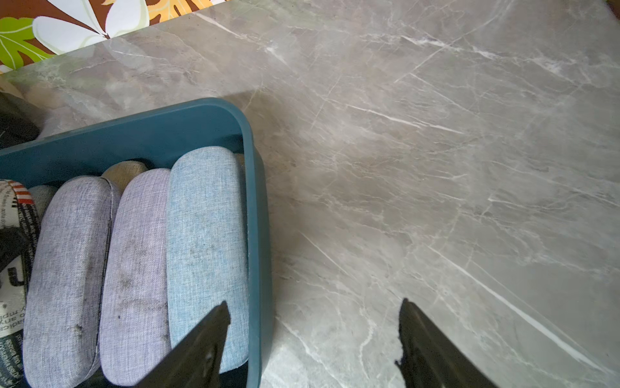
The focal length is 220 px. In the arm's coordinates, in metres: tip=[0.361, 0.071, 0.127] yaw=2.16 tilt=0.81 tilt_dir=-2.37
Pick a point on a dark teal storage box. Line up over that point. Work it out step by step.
Dark teal storage box: at (156, 135)
Going straight down, the gripper lands at: (333, 294)
Offset right in the image ~ -0.175 m
Offset up in the image ~ 0.143 m
Image right, in the arm's axes = (cos(yaw), sin(yaw)) = (cos(2.16), sin(2.16)) = (-0.556, 0.831)
Image up, in the arm's axes = (-sin(yaw), cos(yaw)) = (-0.831, -0.556)
Move = offset right * image right + offset up * image up = -0.175 * (-0.556, 0.831) + 0.143 * (-0.831, -0.556) = (-0.022, -0.225) m
New position = tip + move = (0.361, 0.071) + (-0.022, -0.225) = (0.339, -0.154) m
Distance to move = sqrt((-0.022)**2 + (-0.225)**2) = 0.226 m
Already lined up (within 0.02 m)? 0.226 >= 0.02, so no
